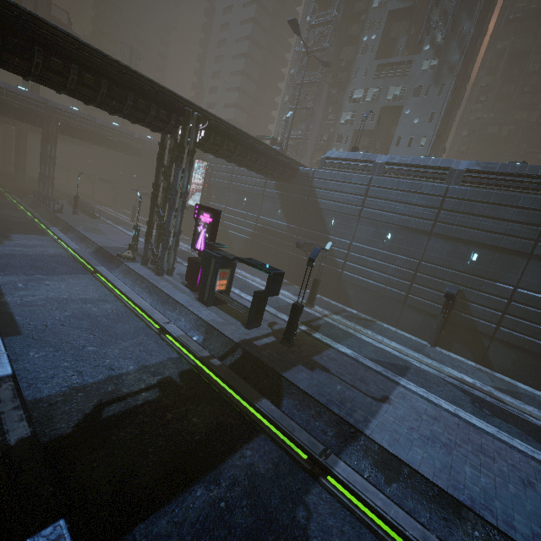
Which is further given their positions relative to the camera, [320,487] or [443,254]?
[443,254]

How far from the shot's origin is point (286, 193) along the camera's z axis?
29.6 meters

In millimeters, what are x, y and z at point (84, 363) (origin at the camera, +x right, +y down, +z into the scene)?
(-7738, 3896, 11281)

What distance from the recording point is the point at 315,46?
4131cm

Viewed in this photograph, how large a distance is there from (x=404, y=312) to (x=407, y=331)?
161 centimetres

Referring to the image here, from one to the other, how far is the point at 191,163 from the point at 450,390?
21.7 metres

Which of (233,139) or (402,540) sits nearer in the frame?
(402,540)

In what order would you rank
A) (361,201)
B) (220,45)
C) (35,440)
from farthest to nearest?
(220,45)
(361,201)
(35,440)

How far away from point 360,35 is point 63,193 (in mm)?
60028

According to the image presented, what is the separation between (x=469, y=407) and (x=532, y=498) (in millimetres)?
4847

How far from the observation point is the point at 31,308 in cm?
1420

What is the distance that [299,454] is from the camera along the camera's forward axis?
934 cm

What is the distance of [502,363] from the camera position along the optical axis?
61.5 ft

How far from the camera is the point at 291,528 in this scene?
7246 millimetres

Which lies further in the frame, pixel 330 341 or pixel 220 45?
pixel 220 45

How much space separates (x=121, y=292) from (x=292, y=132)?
4009 centimetres

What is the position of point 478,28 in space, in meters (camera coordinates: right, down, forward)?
(26.92, -31.42, 35.09)

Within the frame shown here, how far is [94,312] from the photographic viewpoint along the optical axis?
607 inches

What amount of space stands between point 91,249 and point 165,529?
2455cm

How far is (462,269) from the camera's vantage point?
20062mm

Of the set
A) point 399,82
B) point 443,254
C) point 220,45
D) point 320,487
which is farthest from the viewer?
point 220,45

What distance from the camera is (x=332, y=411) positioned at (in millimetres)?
10633

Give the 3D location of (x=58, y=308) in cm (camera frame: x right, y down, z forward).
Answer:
(-1169, 208, 1493)
